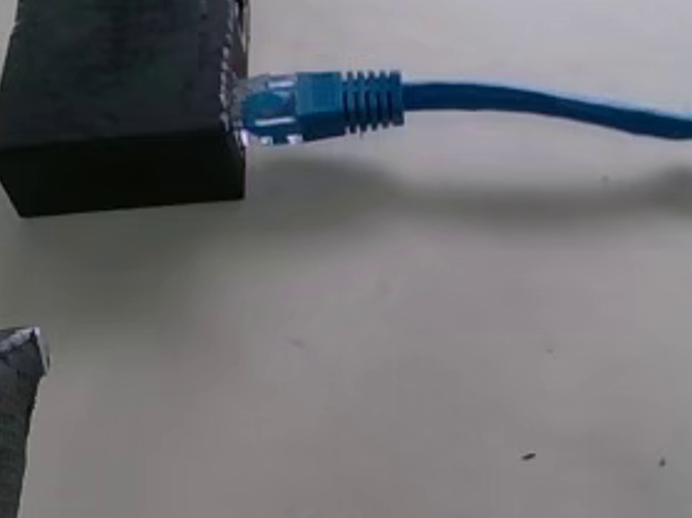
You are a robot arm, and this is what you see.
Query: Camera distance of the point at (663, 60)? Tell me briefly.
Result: That's 198 millimeters.
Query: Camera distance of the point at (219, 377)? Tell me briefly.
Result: That's 165 millimeters.
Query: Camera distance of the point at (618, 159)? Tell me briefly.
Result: That's 184 millimeters.
